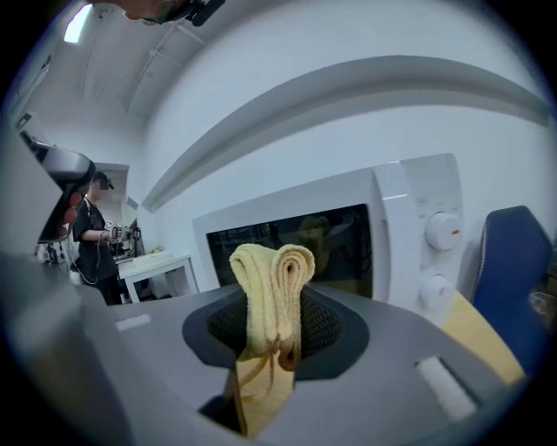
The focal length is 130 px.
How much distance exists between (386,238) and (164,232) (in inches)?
76.37

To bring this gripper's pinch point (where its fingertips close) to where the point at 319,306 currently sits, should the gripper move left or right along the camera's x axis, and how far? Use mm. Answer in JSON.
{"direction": "right", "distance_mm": 31}

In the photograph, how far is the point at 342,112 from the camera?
463 mm

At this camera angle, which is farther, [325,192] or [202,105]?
[202,105]

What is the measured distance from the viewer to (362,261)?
0.429 ft

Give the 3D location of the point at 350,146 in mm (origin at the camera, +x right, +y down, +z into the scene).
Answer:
(299, -303, 473)

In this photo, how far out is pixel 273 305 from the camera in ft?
0.248

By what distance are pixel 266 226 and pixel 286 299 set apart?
0.111 m

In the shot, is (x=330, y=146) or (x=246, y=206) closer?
(x=246, y=206)

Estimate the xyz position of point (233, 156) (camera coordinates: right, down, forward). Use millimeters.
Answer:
(-278, -384, 740)

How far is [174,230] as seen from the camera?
116.8 cm

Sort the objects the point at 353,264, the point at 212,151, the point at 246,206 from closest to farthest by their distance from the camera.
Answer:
the point at 353,264
the point at 246,206
the point at 212,151

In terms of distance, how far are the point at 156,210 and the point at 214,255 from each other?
6.518 ft

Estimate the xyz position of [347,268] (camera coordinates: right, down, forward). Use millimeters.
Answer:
(81, 59, 140)

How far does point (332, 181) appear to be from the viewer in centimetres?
13.5

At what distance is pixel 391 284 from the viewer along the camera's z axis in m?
0.101

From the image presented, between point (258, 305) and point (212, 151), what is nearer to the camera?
point (258, 305)

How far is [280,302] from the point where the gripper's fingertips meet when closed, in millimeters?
31

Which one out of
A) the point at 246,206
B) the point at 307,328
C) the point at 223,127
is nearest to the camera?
the point at 307,328

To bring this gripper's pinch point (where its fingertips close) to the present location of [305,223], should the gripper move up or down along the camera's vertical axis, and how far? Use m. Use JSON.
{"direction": "up", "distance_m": 0.048}

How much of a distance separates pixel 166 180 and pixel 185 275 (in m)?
0.931

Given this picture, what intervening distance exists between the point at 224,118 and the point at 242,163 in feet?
0.853

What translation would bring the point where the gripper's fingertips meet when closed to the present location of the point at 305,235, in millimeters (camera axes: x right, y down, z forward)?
(39, -33, 52)

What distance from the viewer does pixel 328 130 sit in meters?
0.502

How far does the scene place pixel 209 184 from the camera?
0.853 m

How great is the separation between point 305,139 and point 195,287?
4.698 feet

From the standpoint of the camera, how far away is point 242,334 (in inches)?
2.86
